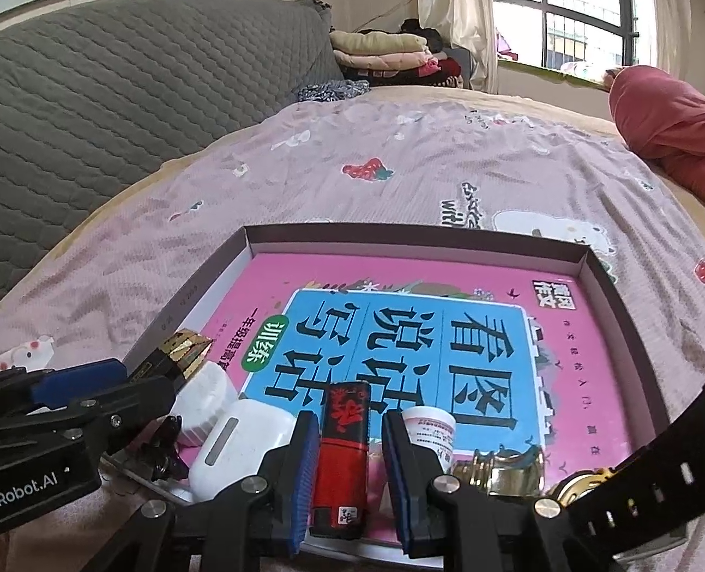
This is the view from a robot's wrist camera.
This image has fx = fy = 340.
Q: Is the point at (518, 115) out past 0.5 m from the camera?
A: Yes
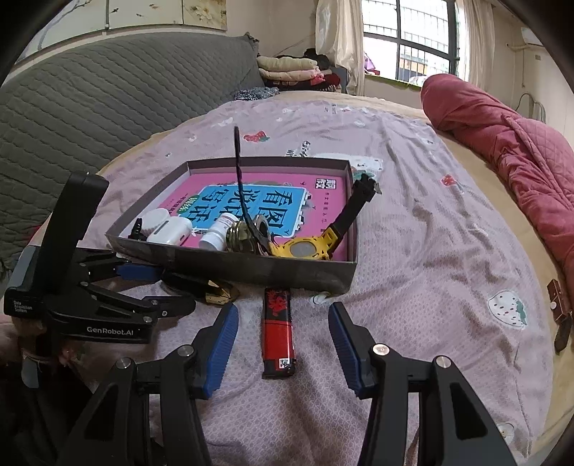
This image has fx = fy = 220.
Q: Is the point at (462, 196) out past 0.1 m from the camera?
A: Yes
